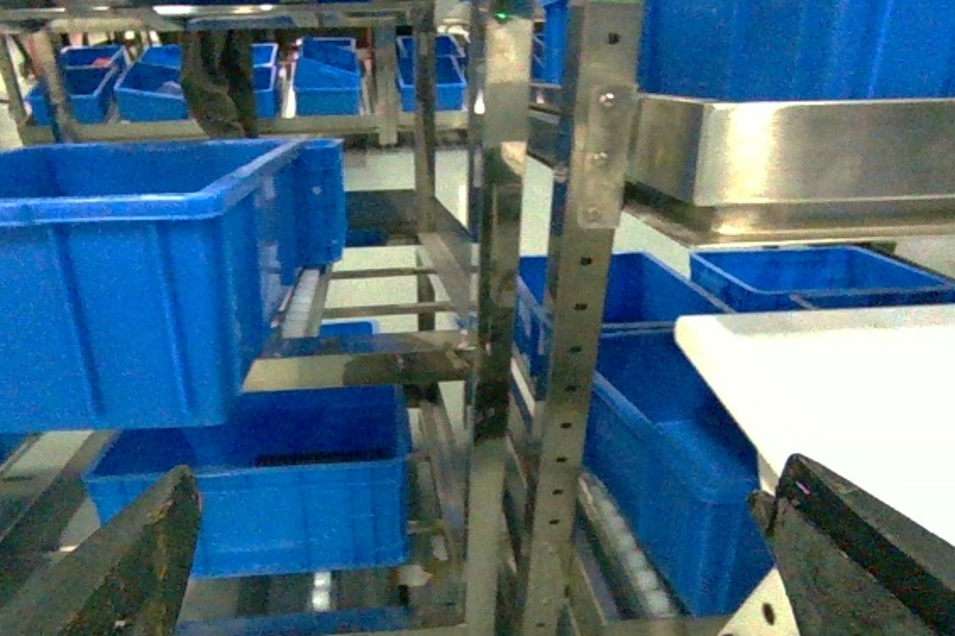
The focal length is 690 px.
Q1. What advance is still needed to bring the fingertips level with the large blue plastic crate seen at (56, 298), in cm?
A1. about 33.1cm

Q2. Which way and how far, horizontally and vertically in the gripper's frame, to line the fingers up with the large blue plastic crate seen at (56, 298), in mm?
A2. 254mm left, 136mm down

